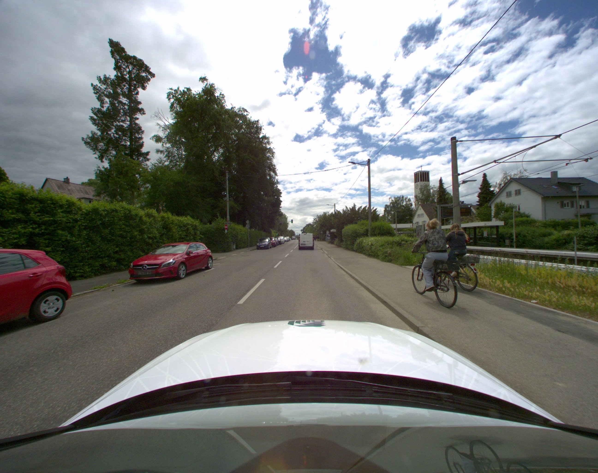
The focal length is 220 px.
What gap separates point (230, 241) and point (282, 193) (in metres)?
33.5

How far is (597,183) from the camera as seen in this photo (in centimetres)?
3888

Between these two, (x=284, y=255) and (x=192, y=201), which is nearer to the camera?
(x=284, y=255)

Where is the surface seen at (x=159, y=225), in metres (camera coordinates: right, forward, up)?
(-8.66, 13.52, 0.60)

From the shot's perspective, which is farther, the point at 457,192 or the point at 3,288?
the point at 457,192

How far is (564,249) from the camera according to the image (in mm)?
18038

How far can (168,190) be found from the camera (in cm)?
2740

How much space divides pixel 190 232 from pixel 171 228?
7.93 feet

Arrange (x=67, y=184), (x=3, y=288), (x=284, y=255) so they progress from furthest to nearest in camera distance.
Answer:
(x=67, y=184) → (x=284, y=255) → (x=3, y=288)

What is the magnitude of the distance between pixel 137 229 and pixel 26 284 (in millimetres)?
8640

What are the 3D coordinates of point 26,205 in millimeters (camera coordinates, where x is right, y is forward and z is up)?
(-8949, 7236, 950)

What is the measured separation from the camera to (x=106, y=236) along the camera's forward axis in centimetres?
988

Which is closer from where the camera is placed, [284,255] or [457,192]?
[457,192]

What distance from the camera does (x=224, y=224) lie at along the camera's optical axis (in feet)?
84.2

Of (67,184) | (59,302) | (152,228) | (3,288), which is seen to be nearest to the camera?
(3,288)

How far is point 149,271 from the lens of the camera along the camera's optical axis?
7.99 metres

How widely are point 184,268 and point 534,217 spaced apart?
169 ft

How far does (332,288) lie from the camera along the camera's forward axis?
662cm

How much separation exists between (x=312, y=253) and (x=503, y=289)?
1598 centimetres

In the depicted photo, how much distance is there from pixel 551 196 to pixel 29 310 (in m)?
54.3

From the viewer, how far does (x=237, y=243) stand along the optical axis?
2833 centimetres

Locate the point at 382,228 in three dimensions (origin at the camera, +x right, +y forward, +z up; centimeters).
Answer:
(759, 2134, 60)

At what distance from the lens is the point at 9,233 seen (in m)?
6.60
